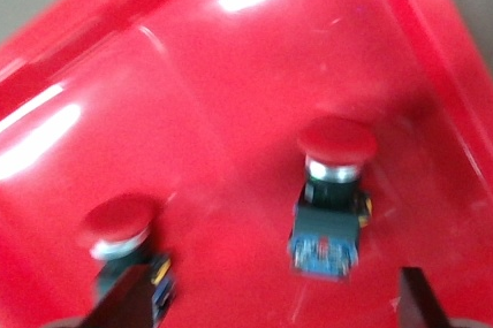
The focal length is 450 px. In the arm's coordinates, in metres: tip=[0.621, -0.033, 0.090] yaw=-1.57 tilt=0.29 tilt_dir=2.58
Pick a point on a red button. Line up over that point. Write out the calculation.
Red button: pixel (336, 140)
Where the gripper would land: (305, 191)
Gap right in the picture ≈ 0.015 m
Gap up in the picture ≈ 0.024 m
Picture right, in the arm's axes = (cos(yaw), sin(yaw)) = (cos(-1.57), sin(-1.57)) = (0.001, -1.000)
Picture up, in the arm's axes = (-sin(yaw), cos(yaw)) = (1.000, 0.001)
Move = gap right × picture right + gap up × picture up = 0.015 × (0.001, -1.000) + 0.024 × (1.000, 0.001) = (0.024, -0.015) m
Target = tip + move = (0.621, -0.033) + (0.024, -0.015) = (0.645, -0.048) m
Length of the move = √(0.024² + (-0.015)²) = 0.028 m
Lined up before moving (within 0.02 m)? 0.028 ≥ 0.02, so no
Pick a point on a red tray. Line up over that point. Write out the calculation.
Red tray: pixel (285, 1)
Where the gripper would land: (305, 191)
Gap right in the picture ≈ -0.013 m
Gap up in the picture ≈ 0.090 m
Picture right, in the arm's axes = (cos(yaw), sin(yaw)) = (cos(-1.57), sin(-1.57)) = (0.001, -1.000)
Picture up, in the arm's axes = (-sin(yaw), cos(yaw)) = (1.000, 0.001)
Move = gap right × picture right + gap up × picture up = -0.013 × (0.001, -1.000) + 0.090 × (1.000, 0.001) = (0.090, 0.013) m
Target = tip + move = (0.621, -0.033) + (0.090, 0.013) = (0.711, -0.020) m
Length of the move = √(0.090² + 0.013²) = 0.091 m
Lined up before moving (within 0.02 m)? 0.091 ≥ 0.02, so no
